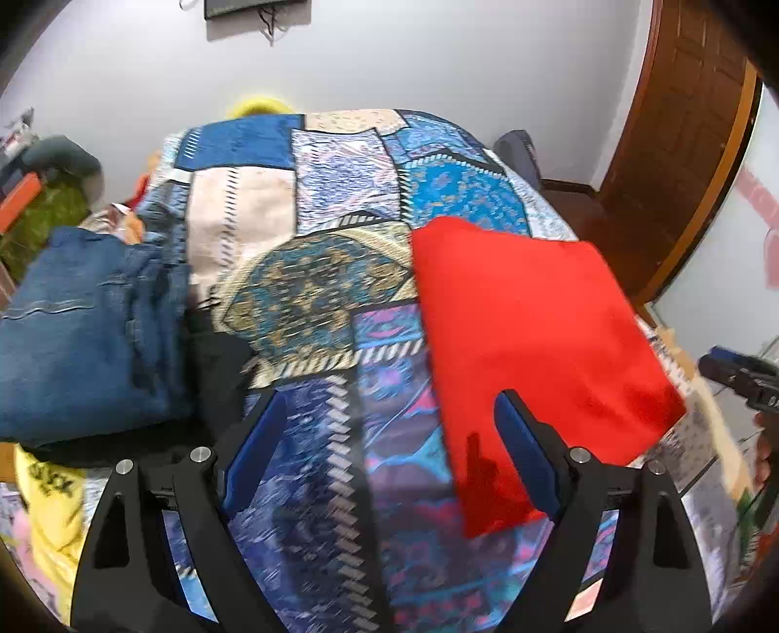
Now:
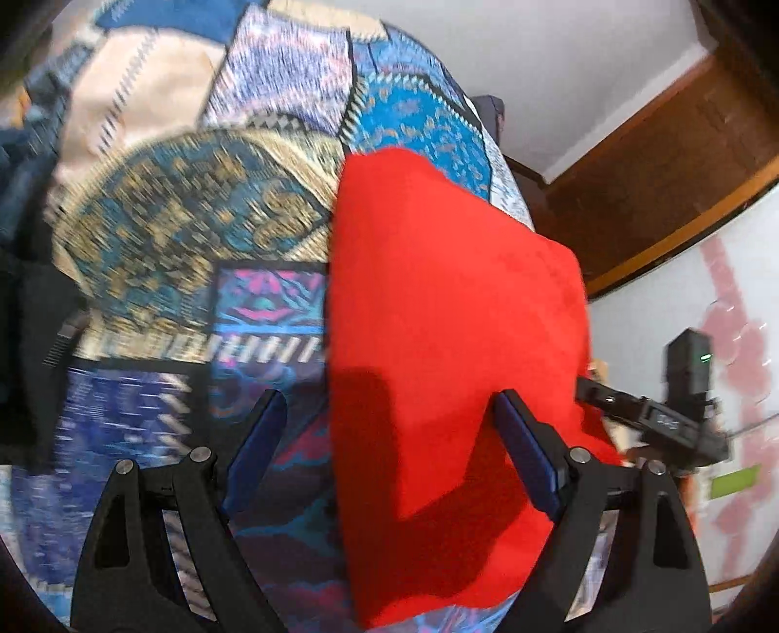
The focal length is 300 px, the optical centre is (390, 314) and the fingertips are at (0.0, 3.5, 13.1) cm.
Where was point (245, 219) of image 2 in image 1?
[360, 283]
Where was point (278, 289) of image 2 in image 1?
[392, 317]
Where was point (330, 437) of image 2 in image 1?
[437, 395]
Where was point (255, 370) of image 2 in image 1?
[387, 363]
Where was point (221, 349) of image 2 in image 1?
[362, 357]
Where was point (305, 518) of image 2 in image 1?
[425, 449]
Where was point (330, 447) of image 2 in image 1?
[438, 401]
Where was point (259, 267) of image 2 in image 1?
[376, 308]
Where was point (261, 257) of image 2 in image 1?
[376, 302]
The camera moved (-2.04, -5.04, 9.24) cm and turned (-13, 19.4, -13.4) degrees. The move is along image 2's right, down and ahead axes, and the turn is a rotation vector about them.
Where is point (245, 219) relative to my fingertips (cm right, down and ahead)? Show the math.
In image 1: (360, 283)
Lens distortion: too large to triangulate
Estimated depth ≈ 14.8 cm
Right of the camera ≈ -8.1 cm
Down from the camera ≈ -5.3 cm
From the fingertips = (right, down, depth) − fingertips = (-8.1, -5.3, 14.8) − (0.0, 3.5, 13.1) = (-8.1, -8.8, 1.7) cm
Between the fingers? no
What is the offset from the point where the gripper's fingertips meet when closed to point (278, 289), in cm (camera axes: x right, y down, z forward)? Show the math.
In image 1: (392, 317)
Lens distortion: small
With the camera's turn undone = (392, 317) rotated by (13, -19.4, 13.4) degrees = (294, 234)
Parallax in y = 234 − 289 = -55 px
Pixels from centre = 234 − 314 = -80 px
Depth = (focal length × move down − pixels from centre × move ahead) / parallax = (300 × (-5.04) − (-80) × 9.24) / (-55) = (-1512 − (-739.2)) / (-55) = -772.8 / (-55) = 14.1 cm
Right of the camera ≈ -5.5 cm
Down from the camera ≈ -1.2 cm
From the fingertips = (right, down, depth) − fingertips = (-5.5, -1.2, 14.1) − (0.0, 3.5, 13.1) = (-5.5, -4.7, 1.0) cm
Between the fingers? no
